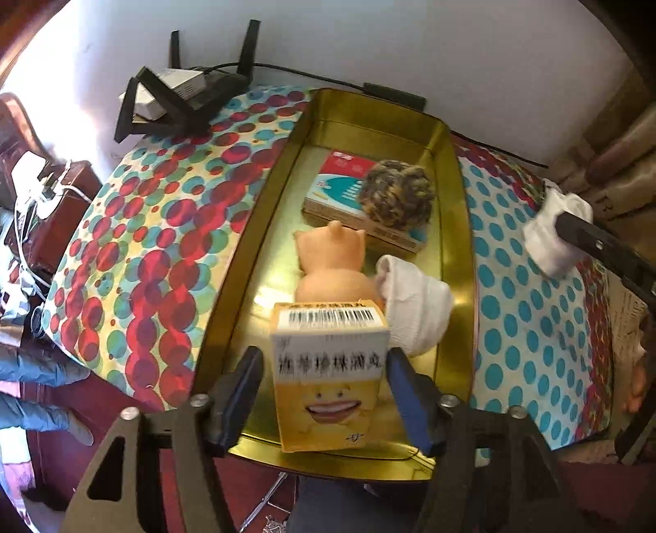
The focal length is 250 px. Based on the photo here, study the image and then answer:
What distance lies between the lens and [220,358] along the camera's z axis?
0.149 meters

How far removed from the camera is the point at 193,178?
22.0 cm

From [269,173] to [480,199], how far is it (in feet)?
0.818

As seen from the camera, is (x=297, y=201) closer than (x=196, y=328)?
No

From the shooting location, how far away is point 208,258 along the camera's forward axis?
0.190 metres

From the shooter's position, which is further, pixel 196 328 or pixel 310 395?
pixel 196 328

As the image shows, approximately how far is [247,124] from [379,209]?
0.744 ft

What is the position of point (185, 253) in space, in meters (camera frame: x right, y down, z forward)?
(-0.118, -0.025, 0.190)

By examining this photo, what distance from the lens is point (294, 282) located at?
0.189 meters

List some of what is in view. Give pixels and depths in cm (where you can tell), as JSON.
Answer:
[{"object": "knotted rope ball", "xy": [396, 195]}, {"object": "white sock", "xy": [418, 312], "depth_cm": 14.3}, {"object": "flat red-and-teal carton", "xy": [345, 193], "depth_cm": 19.5}, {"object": "gold tin", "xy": [455, 172], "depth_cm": 19.5}, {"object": "yellow medicine box", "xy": [328, 369], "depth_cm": 10.6}, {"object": "doll", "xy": [332, 263], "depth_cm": 14.9}]

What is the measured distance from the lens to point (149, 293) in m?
0.173

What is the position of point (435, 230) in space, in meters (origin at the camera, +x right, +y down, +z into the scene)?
(0.106, -0.049, 0.218)

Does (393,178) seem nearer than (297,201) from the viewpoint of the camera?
Yes

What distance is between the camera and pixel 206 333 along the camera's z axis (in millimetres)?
118

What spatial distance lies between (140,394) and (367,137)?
0.343 m

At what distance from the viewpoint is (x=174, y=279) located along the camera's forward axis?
18.0cm

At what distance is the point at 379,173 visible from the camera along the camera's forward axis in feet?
0.496

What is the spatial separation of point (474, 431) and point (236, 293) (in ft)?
0.491
